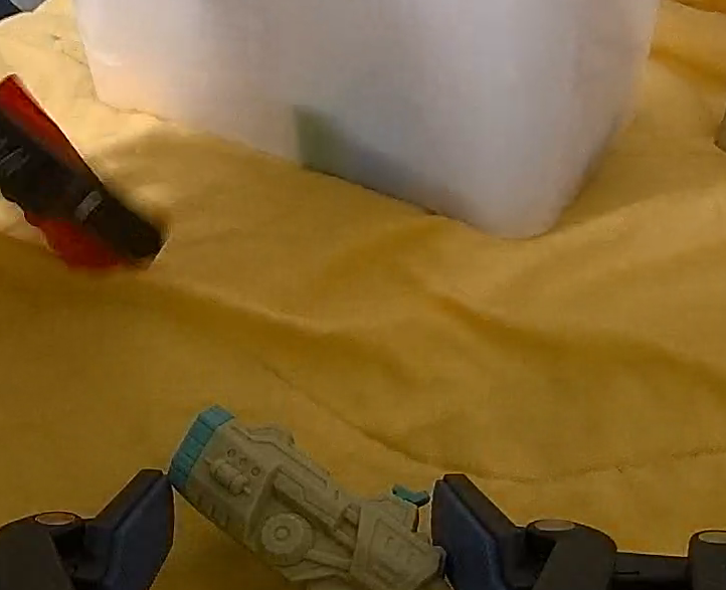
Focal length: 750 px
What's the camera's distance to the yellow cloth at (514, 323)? 0.223 m
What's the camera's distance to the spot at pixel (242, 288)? 0.239 m
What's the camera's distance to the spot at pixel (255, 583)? 0.160 m
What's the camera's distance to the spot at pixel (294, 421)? 0.197 m
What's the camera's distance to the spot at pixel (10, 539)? 0.085 m
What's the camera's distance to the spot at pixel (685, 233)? 0.263 m
